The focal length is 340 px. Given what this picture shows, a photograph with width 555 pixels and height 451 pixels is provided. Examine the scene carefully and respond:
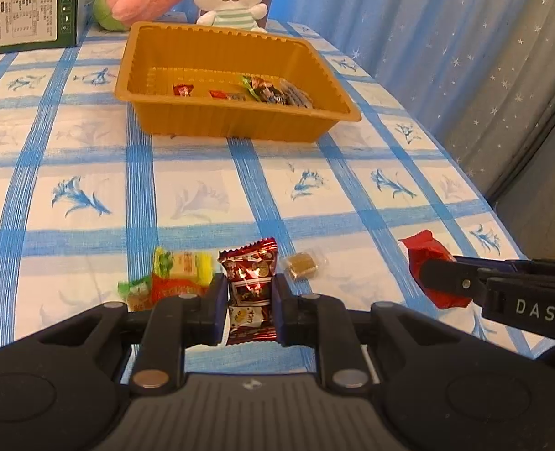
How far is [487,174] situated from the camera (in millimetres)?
1196

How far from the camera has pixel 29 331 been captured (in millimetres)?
189

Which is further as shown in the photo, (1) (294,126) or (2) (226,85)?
(2) (226,85)

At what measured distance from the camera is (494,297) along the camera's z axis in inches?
5.28

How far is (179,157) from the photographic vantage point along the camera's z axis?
34.4 cm

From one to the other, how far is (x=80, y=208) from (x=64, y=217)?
1.7cm

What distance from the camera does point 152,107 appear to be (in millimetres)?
311

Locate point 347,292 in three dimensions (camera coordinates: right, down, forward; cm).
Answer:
(6.2, 5.9, 29.4)

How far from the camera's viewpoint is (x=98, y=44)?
1.537 ft

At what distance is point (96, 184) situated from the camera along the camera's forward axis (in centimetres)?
29.1

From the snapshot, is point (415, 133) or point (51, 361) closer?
point (51, 361)

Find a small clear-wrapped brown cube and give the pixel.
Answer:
[302, 264]

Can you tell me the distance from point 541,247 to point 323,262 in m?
1.165

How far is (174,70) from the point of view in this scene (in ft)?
1.467

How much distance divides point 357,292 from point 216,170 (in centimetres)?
18.6

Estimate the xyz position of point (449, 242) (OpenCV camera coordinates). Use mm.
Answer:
(209, 23, 375)

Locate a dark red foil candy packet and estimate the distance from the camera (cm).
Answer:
[251, 282], 15.4 cm

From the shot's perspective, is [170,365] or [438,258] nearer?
[170,365]

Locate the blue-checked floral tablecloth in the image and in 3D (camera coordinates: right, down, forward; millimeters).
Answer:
[78,165], at (-200, -57, 297)

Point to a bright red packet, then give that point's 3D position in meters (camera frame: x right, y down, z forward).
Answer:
(427, 250), at (0.095, 0.017, 0.202)

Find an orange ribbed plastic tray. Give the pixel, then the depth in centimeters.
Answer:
(214,46), 44.7 centimeters

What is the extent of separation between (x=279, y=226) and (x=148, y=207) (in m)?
0.123
